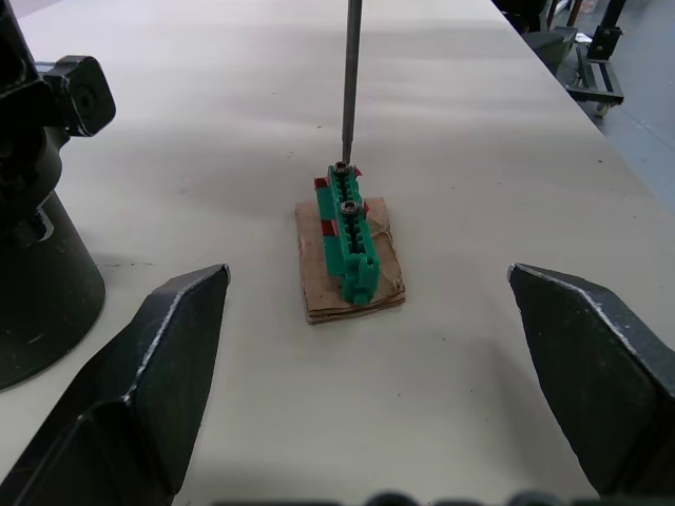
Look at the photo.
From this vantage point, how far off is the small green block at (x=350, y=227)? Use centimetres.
11.6 centimetres from the camera.
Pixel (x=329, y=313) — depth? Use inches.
Roughly 4.3 inches.
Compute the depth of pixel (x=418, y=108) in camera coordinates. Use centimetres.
It's about 20.4 centimetres away.
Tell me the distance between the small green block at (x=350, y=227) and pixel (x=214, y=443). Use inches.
Around 2.4 inches.
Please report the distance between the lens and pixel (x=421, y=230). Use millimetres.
136 millimetres from the camera.
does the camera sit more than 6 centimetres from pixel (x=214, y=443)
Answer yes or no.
yes
